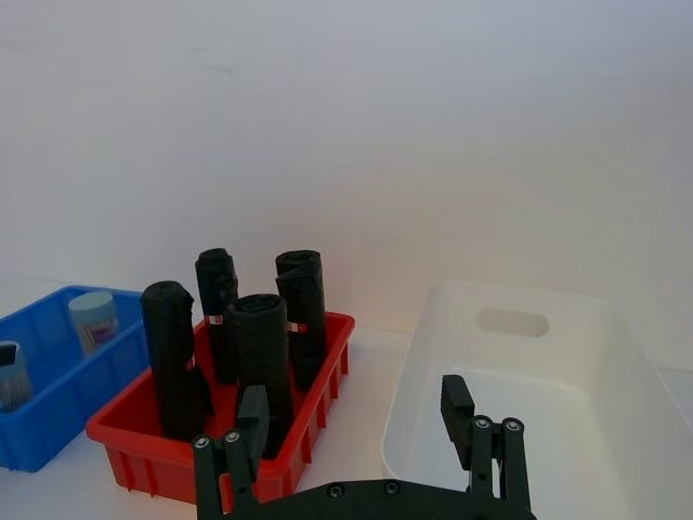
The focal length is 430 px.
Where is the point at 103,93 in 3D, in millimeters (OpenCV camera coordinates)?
(-342, -236, 598)

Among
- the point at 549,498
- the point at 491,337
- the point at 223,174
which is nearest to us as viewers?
the point at 549,498

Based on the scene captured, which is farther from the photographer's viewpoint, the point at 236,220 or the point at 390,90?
the point at 236,220

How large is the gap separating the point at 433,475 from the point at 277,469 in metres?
0.153

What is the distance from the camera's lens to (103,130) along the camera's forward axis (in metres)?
0.623

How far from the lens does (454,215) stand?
1.727ft

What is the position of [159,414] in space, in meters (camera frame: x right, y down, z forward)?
(-0.177, 0.147, 0.404)

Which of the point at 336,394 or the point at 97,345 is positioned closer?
the point at 336,394

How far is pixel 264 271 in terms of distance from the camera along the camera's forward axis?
0.651 m

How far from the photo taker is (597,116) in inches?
17.23

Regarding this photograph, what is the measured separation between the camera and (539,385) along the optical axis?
49.5 centimetres

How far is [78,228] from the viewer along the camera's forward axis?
0.717 meters

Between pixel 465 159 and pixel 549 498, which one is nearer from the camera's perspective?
pixel 549 498

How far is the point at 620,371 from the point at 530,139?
25.4 centimetres

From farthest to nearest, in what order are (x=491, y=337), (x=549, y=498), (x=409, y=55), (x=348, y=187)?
(x=348, y=187) > (x=491, y=337) > (x=409, y=55) > (x=549, y=498)

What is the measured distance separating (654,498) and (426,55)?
449mm

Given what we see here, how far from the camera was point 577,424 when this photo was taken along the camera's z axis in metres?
0.436

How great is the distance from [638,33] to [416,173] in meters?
0.251

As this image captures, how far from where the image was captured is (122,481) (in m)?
0.369

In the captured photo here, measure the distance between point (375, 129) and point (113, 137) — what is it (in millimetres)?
394

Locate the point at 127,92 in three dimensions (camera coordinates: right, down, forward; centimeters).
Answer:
(-30.2, -23.3, 58.8)

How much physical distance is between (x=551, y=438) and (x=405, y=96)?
1.298 ft

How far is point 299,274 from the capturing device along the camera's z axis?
0.429 m
